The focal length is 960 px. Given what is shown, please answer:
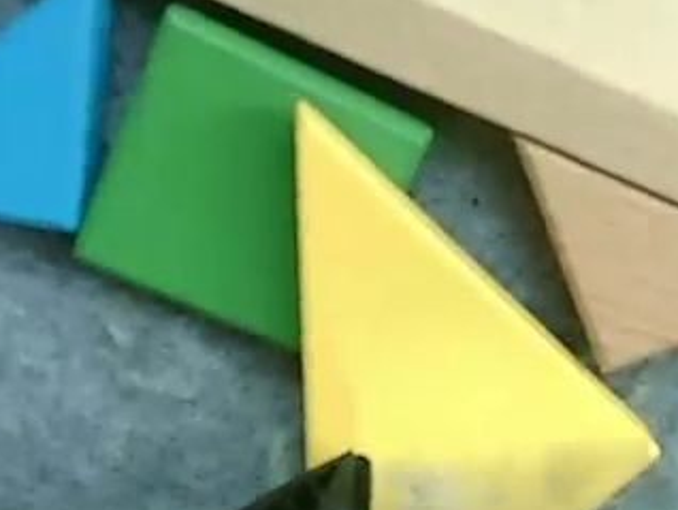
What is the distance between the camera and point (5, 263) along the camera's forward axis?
0.139 m

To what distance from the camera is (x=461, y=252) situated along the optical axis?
0.120 m

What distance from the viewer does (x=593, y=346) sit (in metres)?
0.124

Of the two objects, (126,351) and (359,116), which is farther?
(126,351)

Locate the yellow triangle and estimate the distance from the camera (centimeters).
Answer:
[431,408], 12.1 centimeters

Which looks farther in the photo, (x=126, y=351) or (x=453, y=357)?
(x=126, y=351)

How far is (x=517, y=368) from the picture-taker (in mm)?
118

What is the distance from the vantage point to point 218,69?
11.9 cm

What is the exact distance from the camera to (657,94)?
0.391ft

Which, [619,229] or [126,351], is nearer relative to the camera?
[619,229]

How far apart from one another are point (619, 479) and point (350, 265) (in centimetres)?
4.4

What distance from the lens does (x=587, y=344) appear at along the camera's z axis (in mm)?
131

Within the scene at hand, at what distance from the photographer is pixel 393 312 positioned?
0.119 meters

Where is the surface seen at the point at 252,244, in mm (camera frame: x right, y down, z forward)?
(-11, -1, 124)

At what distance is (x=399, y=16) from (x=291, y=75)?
0.049 ft

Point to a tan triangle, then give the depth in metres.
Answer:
[655,269], 0.119 metres

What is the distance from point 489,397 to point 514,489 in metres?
0.013

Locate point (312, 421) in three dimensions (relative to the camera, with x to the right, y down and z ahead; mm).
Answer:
(-3, 22, 125)

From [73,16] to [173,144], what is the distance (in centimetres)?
1.9
